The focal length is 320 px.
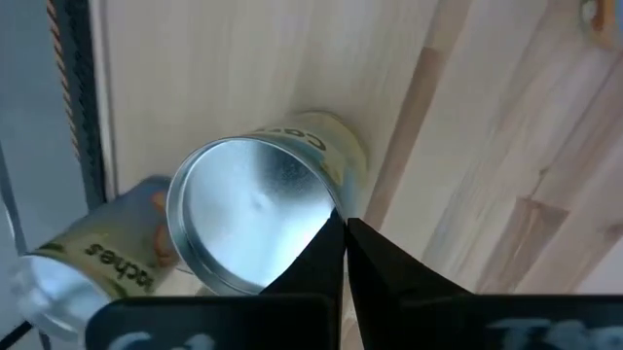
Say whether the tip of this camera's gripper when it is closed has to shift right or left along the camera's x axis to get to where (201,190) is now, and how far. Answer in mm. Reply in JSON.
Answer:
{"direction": "left", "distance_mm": 57}

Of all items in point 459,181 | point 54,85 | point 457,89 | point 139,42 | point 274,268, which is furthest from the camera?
point 54,85

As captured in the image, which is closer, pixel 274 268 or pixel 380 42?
pixel 274 268

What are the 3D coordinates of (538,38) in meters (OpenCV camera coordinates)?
(0.144, -0.090, 0.200)

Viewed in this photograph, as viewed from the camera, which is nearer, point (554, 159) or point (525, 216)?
point (554, 159)

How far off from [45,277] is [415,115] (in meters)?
0.25

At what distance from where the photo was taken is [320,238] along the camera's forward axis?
8.7 cm

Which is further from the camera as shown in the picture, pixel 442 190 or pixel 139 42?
pixel 442 190

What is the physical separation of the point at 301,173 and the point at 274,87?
93 millimetres

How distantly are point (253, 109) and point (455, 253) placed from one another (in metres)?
0.21

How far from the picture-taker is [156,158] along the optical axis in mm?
234

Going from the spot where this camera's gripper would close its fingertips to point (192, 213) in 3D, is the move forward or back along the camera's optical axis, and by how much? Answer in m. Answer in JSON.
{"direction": "forward", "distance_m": 0.023}

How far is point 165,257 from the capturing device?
0.20 m

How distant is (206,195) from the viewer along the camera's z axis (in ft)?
0.43

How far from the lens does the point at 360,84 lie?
0.614ft

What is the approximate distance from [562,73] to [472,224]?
125 mm

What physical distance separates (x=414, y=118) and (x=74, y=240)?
0.23m

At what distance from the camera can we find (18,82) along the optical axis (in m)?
1.28

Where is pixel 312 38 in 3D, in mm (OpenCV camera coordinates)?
(-1, -81, 181)

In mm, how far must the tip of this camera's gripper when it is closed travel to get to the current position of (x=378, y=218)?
173

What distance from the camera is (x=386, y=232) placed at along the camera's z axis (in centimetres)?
27.9

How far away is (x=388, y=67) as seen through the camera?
0.18 meters

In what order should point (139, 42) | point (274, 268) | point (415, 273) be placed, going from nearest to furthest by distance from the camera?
point (415, 273)
point (274, 268)
point (139, 42)

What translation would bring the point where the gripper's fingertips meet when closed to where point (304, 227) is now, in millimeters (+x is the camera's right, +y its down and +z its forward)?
(-14, 1, 19)

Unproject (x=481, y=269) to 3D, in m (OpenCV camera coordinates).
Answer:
(0.148, 0.081, 0.277)

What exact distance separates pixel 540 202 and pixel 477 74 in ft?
0.38

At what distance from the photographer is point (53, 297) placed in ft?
0.56
